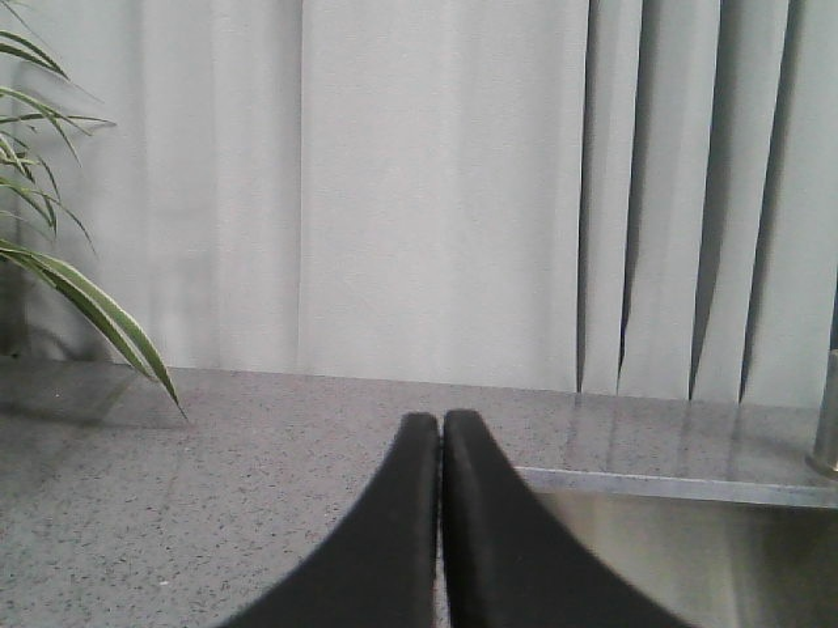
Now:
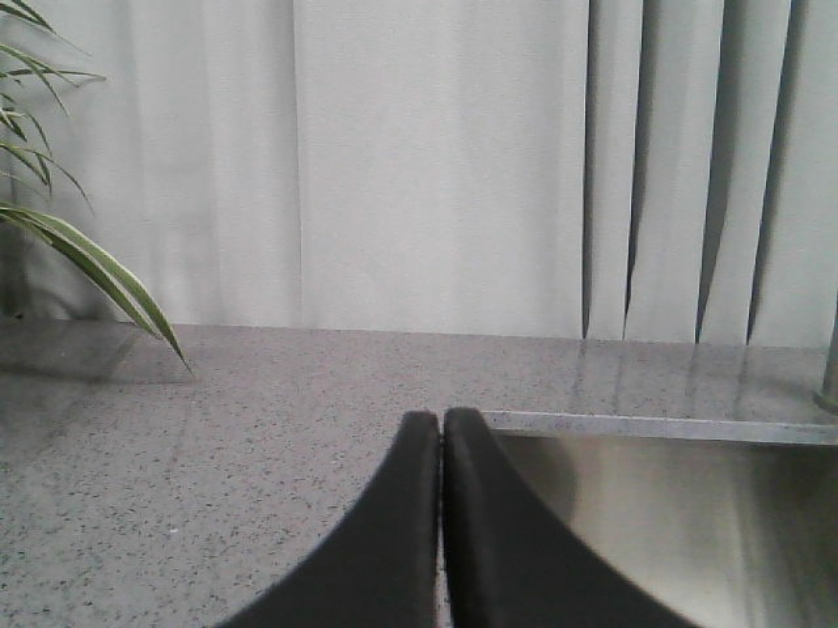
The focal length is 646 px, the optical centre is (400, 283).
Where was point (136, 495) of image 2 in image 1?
[127, 544]
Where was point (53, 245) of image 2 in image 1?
[54, 286]
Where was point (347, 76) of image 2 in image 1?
[351, 130]
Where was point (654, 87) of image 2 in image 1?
[647, 149]
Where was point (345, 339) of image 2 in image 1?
[340, 387]
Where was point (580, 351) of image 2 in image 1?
[574, 404]
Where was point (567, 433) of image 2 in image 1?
[561, 490]
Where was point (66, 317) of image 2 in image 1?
[62, 357]
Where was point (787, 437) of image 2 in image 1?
[779, 499]
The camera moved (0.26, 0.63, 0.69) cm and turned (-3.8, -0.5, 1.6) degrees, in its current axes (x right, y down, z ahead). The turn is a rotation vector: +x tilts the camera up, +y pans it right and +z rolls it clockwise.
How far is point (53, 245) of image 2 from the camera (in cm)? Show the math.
Same point in image 1: (54, 286)
Lens distortion: small
With the camera's turn undone = (54, 286) rotated by (3.8, 0.5, -1.6) degrees = (60, 253)
Shift in y = 253 - 245 = 8 px, too small to triangulate
Depth by eye ≈ 50.6 cm
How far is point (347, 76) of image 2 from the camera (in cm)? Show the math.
Same point in image 1: (351, 130)
Lens distortion: small
With the camera's turn undone = (351, 130) rotated by (3.8, 0.5, -1.6) degrees = (351, 85)
Shift in y = 85 - 76 = 9 px, too small to triangulate
Depth by eye ≈ 57.0 cm
